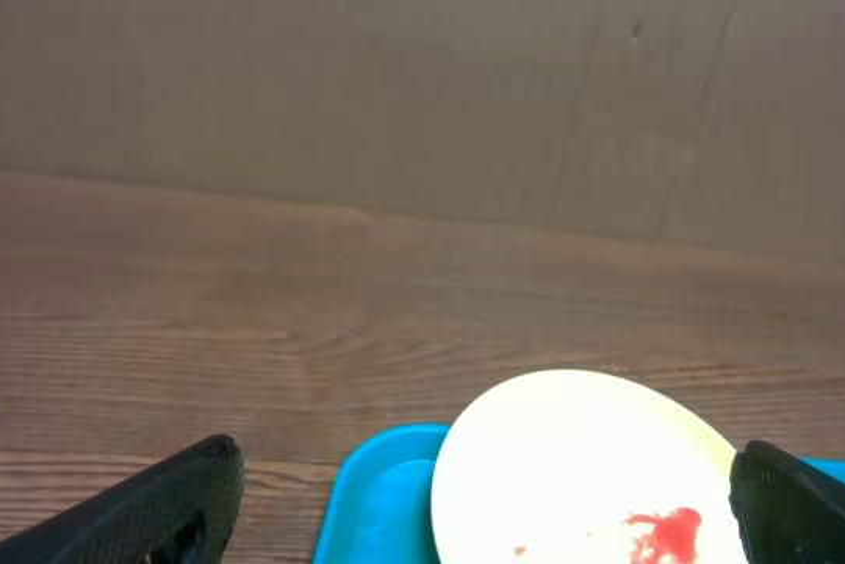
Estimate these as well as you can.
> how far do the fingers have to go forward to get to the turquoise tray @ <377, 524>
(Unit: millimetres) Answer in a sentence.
Looking down the gripper's axis, the fingertips are behind the turquoise tray @ <377, 524> by 106 millimetres.
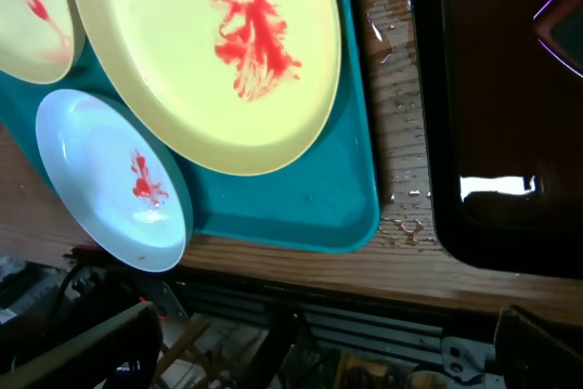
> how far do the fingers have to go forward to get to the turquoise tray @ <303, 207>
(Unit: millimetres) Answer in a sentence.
Looking down the gripper's axis, the fingertips are behind the turquoise tray @ <303, 207> by 172 millimetres.
